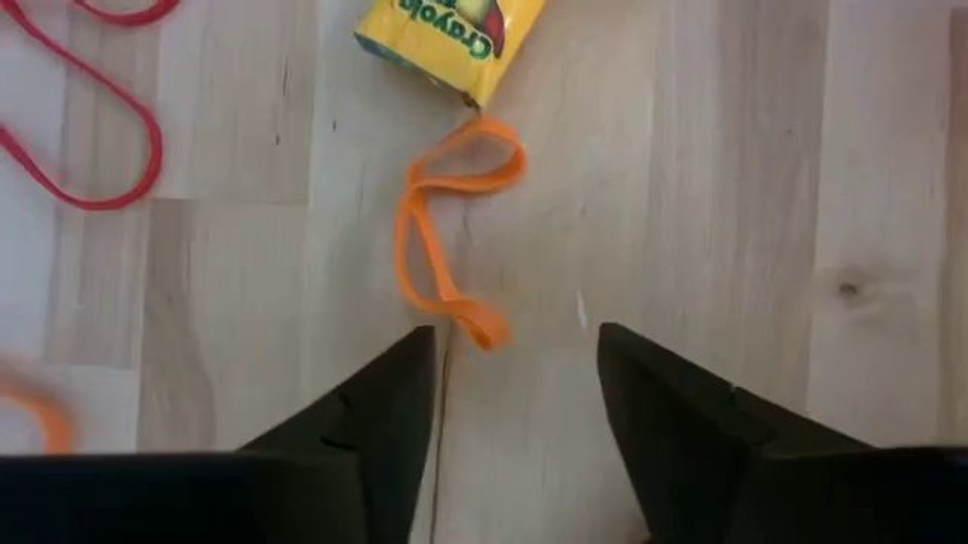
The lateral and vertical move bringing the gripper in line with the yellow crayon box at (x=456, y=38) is 1.6 cm left and 6.5 cm up.
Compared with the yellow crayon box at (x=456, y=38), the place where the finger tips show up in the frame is lower.
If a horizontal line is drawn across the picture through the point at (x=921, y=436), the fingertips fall above it.
